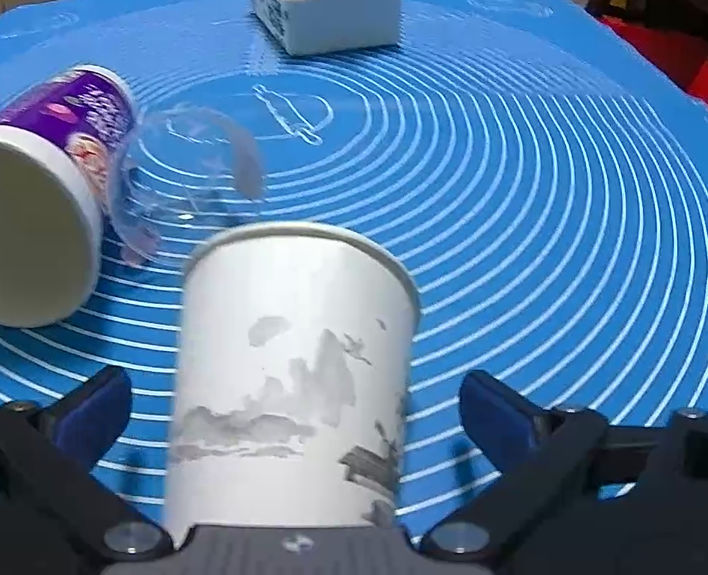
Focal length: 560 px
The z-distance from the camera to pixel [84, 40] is 418 millimeters.
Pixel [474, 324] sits 203 millimeters from the camera.
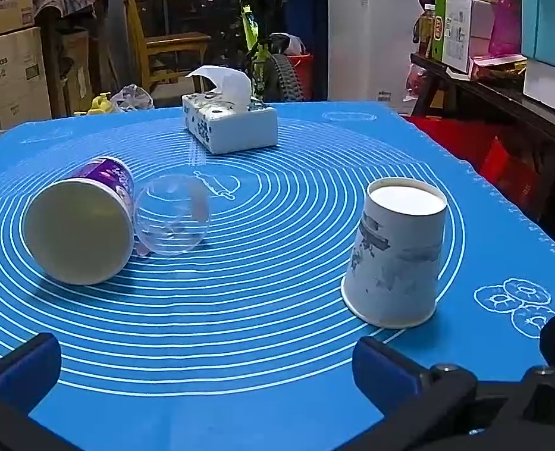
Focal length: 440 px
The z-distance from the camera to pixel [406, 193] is 268 millimeters.
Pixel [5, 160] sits 542 millimeters from the camera.
